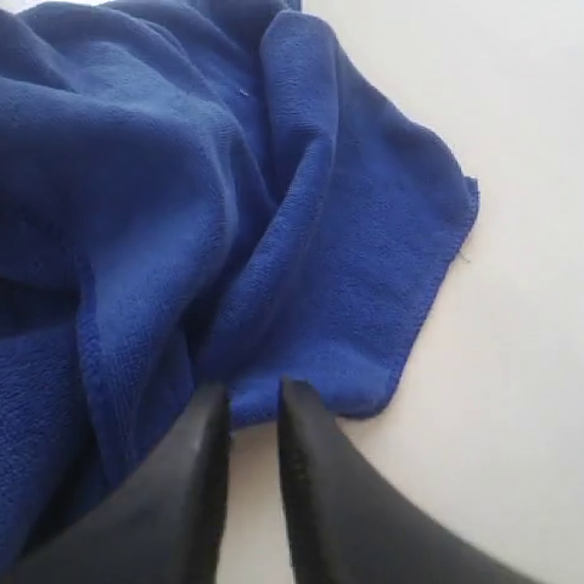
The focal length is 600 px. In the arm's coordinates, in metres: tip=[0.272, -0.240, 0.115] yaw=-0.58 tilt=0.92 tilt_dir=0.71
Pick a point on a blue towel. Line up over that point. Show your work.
Blue towel: at (127, 203)
Going straight down, the gripper lands at: (149, 493)
Gap right in the picture ~ -0.024 m
Gap up in the picture ~ 0.084 m
Picture right, in the arm's axes = (cos(yaw), sin(yaw)) = (cos(-0.58), sin(-0.58)) = (0.836, -0.548)
Picture up, in the arm's axes = (-sin(yaw), cos(yaw)) = (0.548, 0.836)
Move = gap right * picture right + gap up * picture up = -0.024 * (0.836, -0.548) + 0.084 * (0.548, 0.836) = (0.026, 0.083) m
Goal = tip + move = (0.272, -0.240) + (0.026, 0.083) = (0.298, -0.157) m
Length of the move = sqrt(0.026**2 + 0.083**2) = 0.087 m
Lined up before the move (within 0.02 m)? 0.087 >= 0.02, so no
